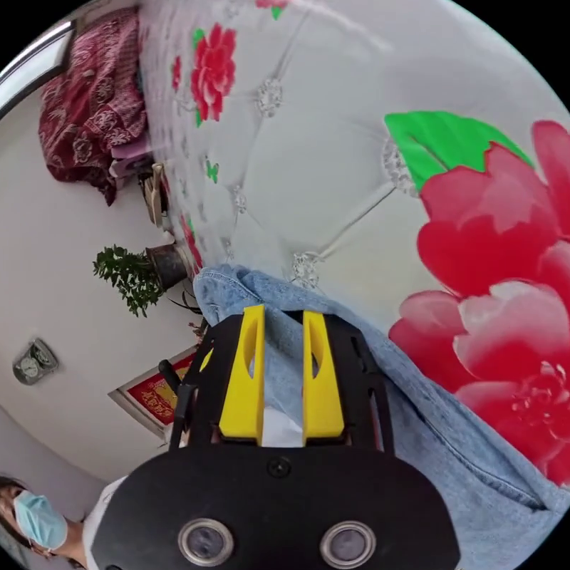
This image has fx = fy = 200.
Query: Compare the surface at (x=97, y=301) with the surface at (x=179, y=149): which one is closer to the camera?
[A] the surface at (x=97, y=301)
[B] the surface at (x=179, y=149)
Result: [B] the surface at (x=179, y=149)
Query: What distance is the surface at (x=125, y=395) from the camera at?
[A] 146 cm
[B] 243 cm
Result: [A] 146 cm
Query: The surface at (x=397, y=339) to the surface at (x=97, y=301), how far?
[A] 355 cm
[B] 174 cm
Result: [B] 174 cm
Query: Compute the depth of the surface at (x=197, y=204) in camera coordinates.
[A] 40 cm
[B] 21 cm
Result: [A] 40 cm
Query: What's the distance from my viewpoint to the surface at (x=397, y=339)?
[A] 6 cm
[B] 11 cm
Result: [B] 11 cm
